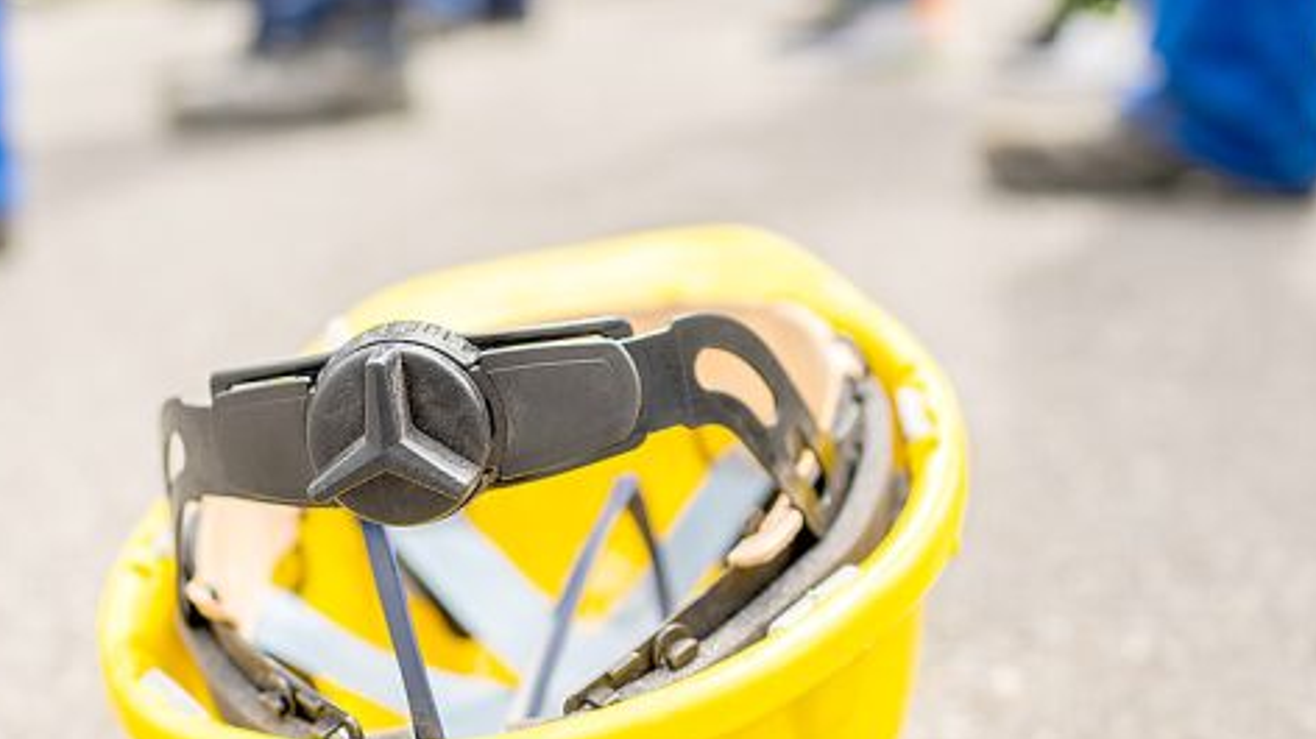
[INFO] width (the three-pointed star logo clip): 41 millimeters
